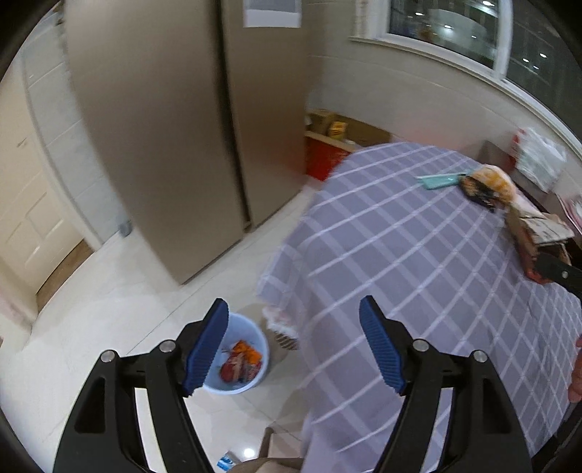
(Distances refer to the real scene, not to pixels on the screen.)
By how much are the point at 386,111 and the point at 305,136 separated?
49.9 centimetres

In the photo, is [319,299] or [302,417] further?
[302,417]

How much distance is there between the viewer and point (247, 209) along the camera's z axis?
104.6 cm

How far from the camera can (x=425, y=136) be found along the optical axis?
0.96 meters

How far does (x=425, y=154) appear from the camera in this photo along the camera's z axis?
335 mm

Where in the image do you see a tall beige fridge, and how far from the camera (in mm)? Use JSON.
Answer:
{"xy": [171, 138], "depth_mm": 542}

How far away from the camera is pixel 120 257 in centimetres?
103.2

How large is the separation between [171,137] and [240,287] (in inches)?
26.22

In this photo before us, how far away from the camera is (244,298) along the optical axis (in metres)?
0.92

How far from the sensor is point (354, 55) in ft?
2.90

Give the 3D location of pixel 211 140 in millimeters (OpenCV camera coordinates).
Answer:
(-275, -347, 664)

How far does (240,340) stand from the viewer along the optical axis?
30.40 inches

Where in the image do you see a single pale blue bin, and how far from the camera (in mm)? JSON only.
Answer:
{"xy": [251, 364], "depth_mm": 719}

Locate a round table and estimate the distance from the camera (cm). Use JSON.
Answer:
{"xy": [418, 277], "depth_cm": 18.2}

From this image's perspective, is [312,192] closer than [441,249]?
No

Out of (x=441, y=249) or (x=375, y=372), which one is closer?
(x=375, y=372)

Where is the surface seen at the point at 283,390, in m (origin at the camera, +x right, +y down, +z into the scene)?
(-0.035, 0.527, 0.681)

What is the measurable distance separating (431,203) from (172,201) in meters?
0.73

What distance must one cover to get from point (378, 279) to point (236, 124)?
740 millimetres

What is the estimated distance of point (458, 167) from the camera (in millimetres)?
321
